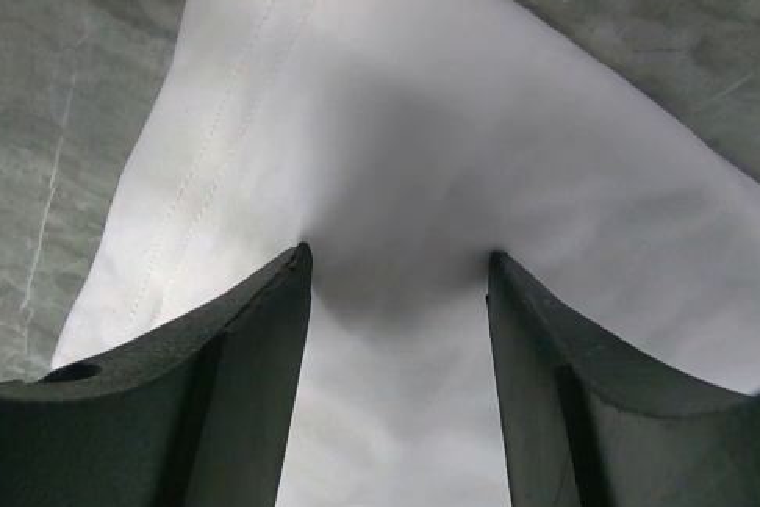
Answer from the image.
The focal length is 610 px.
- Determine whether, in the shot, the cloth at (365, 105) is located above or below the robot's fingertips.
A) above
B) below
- A
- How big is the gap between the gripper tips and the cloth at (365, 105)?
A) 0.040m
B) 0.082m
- A
